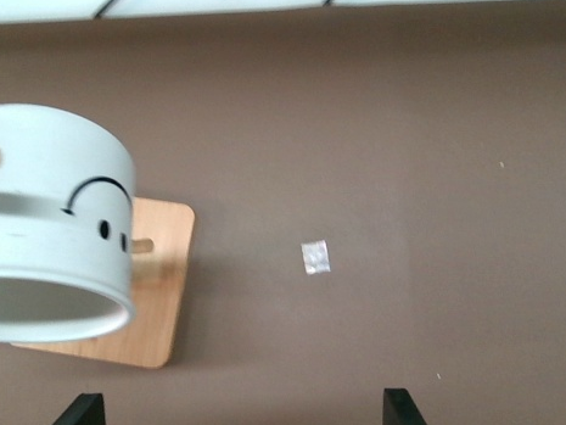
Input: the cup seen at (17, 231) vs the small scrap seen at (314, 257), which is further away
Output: the small scrap
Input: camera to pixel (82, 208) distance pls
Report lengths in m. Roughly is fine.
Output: 0.20 metres
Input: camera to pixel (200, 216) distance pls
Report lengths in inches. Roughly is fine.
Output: 19 inches
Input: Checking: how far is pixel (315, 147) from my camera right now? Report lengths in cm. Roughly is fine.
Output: 49 centimetres
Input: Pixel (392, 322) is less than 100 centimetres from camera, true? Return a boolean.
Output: true
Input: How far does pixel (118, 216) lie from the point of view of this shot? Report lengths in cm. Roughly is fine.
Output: 21 centimetres
